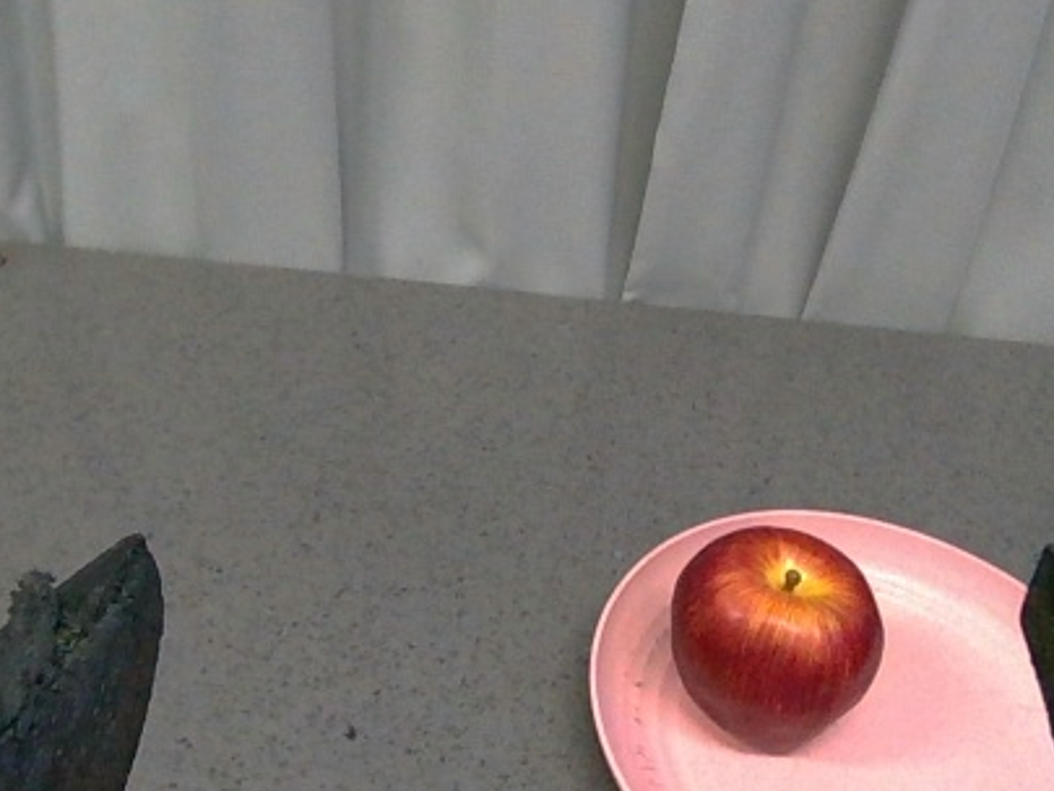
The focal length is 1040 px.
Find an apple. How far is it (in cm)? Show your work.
Position in the image: (776, 620)
Edge pixels: (696, 555), (850, 710)
Span in pixels = √((850 - 696)² + (710 - 555)²) = 218 px
Physical span ≈ 7.9 cm
Depth = focal length · physical span / span in pixels = 1040 · 7.9 / 218 = 37.7 cm
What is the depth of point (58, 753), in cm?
7.9
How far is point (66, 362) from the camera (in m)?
0.64
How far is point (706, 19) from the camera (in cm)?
61.0
